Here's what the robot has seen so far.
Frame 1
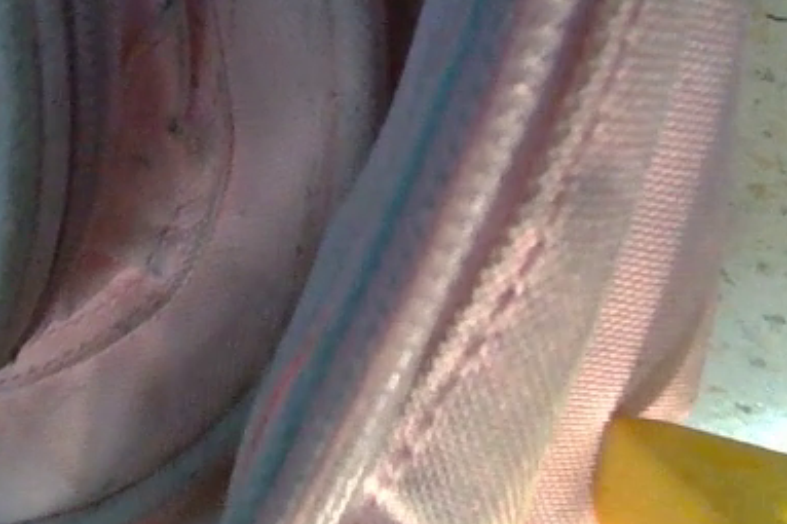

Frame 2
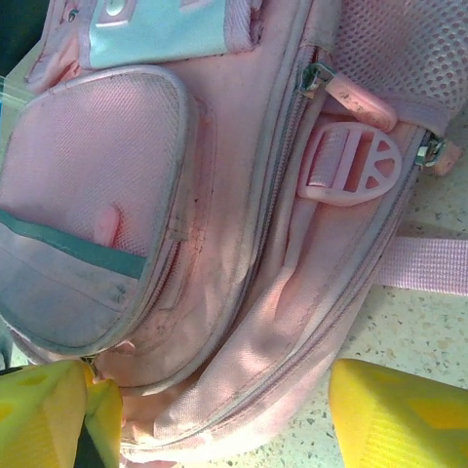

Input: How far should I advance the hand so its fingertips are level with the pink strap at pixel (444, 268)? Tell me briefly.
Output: 8.6cm.
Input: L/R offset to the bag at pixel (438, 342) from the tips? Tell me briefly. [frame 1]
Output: 1.4cm to the right.
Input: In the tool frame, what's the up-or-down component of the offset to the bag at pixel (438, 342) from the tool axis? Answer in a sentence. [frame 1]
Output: Move 2.4cm up.
